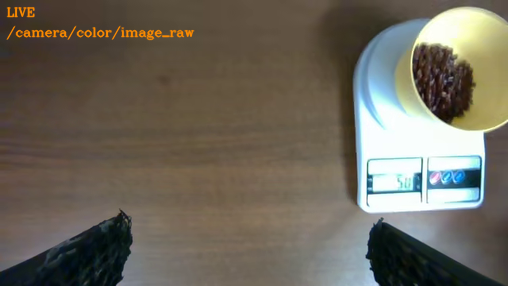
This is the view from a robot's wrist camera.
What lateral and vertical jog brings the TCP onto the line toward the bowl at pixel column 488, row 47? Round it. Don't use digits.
Right: twenty-four centimetres, up: four centimetres.
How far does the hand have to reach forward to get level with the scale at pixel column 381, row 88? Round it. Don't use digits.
Twenty-one centimetres.
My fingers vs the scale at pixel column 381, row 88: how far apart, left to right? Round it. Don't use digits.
Right: fourteen centimetres.
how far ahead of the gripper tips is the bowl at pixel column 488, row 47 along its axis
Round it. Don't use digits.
Twenty-one centimetres.
